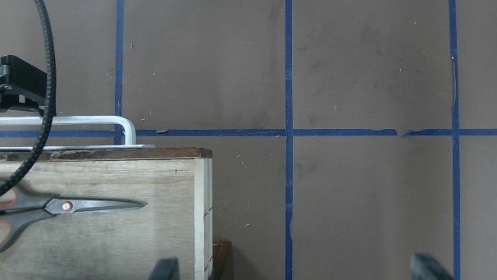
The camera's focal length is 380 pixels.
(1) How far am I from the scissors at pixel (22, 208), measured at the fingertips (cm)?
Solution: 29.0 cm
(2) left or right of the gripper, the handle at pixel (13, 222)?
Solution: left
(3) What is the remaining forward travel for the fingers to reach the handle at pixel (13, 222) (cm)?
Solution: 16.7 cm
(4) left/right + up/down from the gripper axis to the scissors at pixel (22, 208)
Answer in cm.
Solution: left 23.0 cm; down 3.3 cm
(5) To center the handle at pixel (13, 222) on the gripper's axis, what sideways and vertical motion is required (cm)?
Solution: left 23.4 cm; down 4.4 cm
